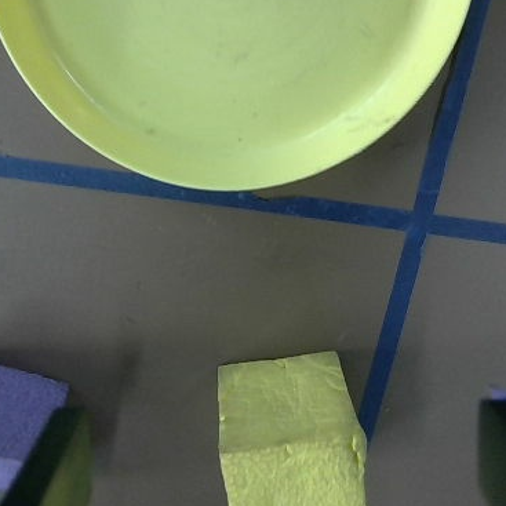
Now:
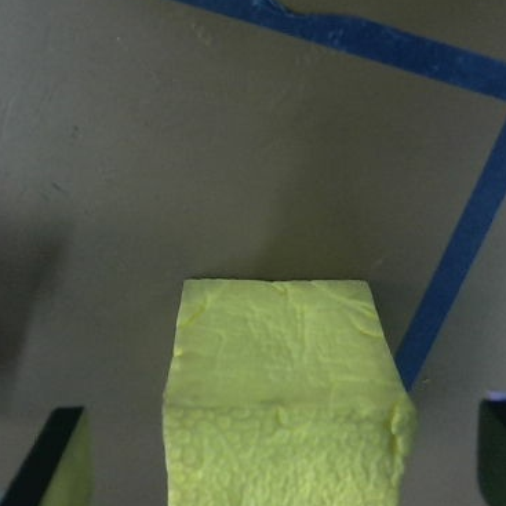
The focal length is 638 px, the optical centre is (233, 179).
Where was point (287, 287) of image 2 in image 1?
[285, 362]
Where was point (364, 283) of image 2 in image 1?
[334, 352]
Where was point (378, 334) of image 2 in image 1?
[343, 388]
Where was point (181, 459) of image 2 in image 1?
[234, 483]
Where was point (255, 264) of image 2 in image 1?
[262, 350]
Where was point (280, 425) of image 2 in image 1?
[289, 454]
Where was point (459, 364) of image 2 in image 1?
[406, 395]
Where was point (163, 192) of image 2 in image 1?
[197, 314]
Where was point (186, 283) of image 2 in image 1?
[220, 368]
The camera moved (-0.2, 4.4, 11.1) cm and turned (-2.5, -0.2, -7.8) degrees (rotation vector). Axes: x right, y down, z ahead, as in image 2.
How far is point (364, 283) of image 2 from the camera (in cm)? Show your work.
Match in image 1: (334, 352)
Lens distortion: small
Without the rotation = (334, 352) rotated by (2.5, 0.2, 7.8) degrees = (313, 335)
Disparity in y = 335 - 283 = 52 px
Pixels from centre = 335 - 179 = 156 px
Depth = (focal length × move down - pixels from centre × move ahead) / disparity = (638 × 4.4 - 156 × 11.1) / 52 = (2807.2 - 1731.6) / 52 = 1075.6 / 52 = 20.7 cm
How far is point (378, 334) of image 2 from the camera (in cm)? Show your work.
Match in image 1: (343, 388)
Lens distortion: small
Without the rotation = (343, 388) rotated by (2.5, 0.2, 7.8) degrees = (317, 371)
Disparity in x = 317 - 378 = -61 px
Pixels from centre = 317 - 233 = 84 px
Depth = (focal length × move right - pixels from centre × move ahead) / disparity = (638 × (-0.2) - 84 × 11.1) / (-61) = (-127.6 - 932.4) / (-61) = -1060 / (-61) = 17.4 cm
